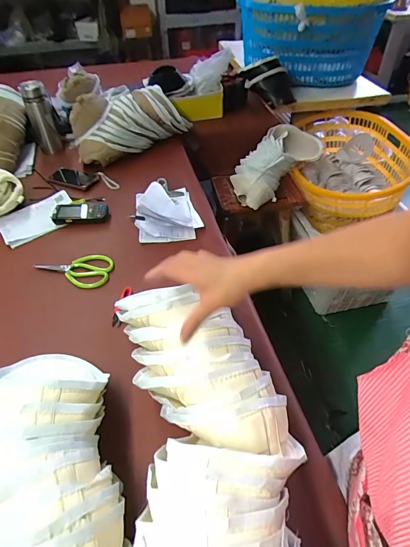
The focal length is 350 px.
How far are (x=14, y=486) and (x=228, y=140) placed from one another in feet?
4.245

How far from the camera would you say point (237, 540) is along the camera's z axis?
1.155 feet

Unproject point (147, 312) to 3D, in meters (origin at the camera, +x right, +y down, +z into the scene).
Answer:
(-0.097, 0.066, 0.597)

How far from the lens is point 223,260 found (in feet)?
1.582

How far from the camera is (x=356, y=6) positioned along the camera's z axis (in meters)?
1.203

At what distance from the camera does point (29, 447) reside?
428mm

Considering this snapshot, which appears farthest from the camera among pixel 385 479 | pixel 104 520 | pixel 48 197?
pixel 48 197

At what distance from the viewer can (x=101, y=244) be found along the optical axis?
2.968ft

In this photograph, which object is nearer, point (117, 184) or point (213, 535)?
point (213, 535)

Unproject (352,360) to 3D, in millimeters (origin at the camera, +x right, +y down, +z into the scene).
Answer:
(616, 363, 1478)

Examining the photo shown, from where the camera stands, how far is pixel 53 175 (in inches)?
48.07

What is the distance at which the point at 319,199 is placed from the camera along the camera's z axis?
1.298m

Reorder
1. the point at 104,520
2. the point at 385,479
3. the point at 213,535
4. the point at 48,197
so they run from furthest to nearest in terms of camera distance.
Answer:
1. the point at 48,197
2. the point at 104,520
3. the point at 213,535
4. the point at 385,479

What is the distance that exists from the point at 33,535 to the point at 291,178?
1.246 m

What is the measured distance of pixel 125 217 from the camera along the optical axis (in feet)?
3.268

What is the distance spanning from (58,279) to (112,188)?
0.363 meters

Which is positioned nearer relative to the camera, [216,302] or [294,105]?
[216,302]

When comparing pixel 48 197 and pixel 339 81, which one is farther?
pixel 339 81

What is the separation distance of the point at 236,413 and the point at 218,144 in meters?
1.146

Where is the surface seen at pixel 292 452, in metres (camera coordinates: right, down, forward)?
(0.125, 0.256, 0.507)

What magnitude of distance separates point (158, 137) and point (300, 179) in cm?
54.4

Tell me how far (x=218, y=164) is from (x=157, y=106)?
34.2 centimetres

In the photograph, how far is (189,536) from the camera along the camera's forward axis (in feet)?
1.164
